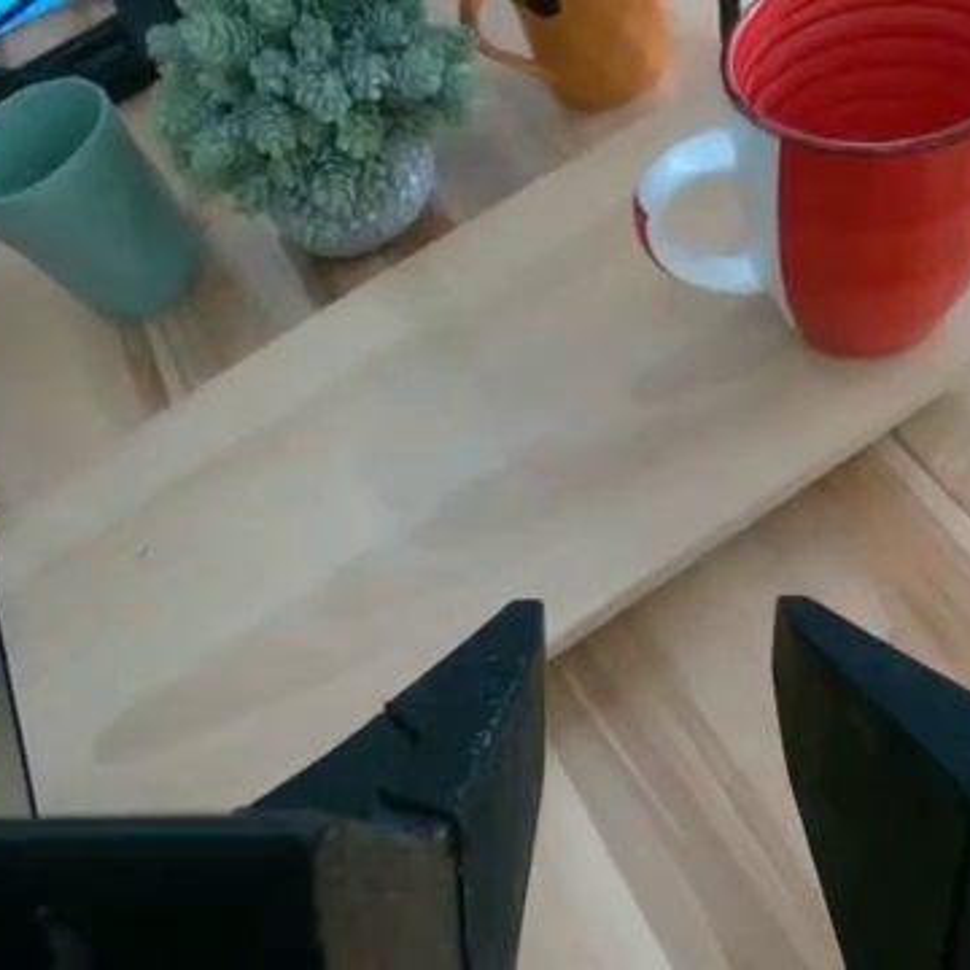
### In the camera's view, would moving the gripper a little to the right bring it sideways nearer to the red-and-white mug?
yes

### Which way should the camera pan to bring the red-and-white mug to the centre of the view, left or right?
right

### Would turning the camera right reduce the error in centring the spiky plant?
no

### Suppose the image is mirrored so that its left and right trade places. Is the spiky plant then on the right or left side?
right

